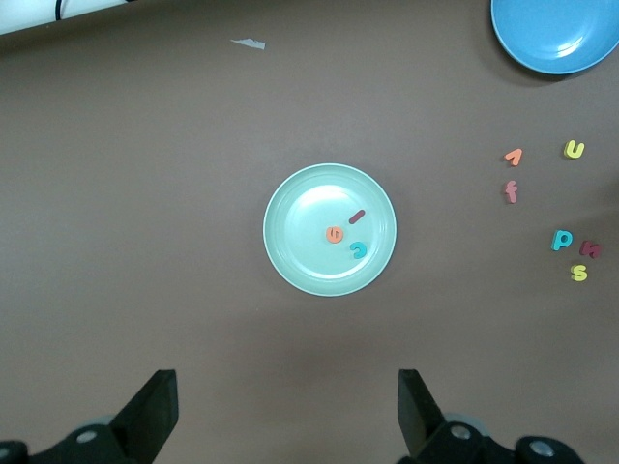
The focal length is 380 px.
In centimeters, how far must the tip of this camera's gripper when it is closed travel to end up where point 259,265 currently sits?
42.9

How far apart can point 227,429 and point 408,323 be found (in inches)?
13.30

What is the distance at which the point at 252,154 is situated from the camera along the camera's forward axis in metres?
0.577

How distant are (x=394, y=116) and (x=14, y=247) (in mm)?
636

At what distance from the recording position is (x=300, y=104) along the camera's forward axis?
57.1 centimetres

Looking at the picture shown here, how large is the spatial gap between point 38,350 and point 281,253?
1.420 ft

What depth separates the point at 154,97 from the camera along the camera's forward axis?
1.894ft

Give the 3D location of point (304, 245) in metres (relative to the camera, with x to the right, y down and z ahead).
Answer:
(-0.013, 0.014, 0.576)

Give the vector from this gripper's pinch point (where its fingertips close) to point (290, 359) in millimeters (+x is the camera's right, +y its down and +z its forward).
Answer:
(-24, 133, 429)

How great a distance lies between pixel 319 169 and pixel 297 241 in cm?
11.3

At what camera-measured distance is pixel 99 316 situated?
1.966 feet

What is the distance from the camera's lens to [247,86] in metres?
0.572

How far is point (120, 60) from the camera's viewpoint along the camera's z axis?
57.6 cm

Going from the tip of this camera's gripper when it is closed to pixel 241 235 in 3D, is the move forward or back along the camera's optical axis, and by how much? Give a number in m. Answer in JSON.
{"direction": "forward", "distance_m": 0.421}

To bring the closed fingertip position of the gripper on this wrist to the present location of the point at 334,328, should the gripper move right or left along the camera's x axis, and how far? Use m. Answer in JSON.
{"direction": "right", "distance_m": 0.044}

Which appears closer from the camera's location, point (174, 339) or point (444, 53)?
point (444, 53)

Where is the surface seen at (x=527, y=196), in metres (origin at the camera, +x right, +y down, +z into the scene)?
(0.328, -0.060, 0.568)

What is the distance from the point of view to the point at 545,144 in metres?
0.563

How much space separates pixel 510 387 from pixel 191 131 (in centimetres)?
63.8

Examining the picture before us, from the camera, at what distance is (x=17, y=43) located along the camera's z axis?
1.902ft

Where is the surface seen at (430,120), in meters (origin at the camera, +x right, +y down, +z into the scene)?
(0.179, -0.176, 0.566)

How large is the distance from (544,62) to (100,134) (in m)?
0.684

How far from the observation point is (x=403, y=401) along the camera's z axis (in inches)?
5.55
